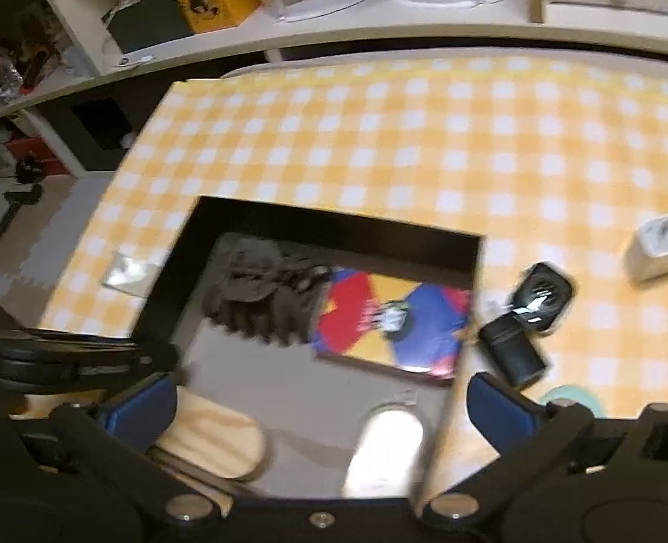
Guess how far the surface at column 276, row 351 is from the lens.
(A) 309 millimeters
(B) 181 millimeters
A
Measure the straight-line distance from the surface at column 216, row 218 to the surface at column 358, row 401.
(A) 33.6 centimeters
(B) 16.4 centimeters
B
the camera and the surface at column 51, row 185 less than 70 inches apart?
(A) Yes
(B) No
A
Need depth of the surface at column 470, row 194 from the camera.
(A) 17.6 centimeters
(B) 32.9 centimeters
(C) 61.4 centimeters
B
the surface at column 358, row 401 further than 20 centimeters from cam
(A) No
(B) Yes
B
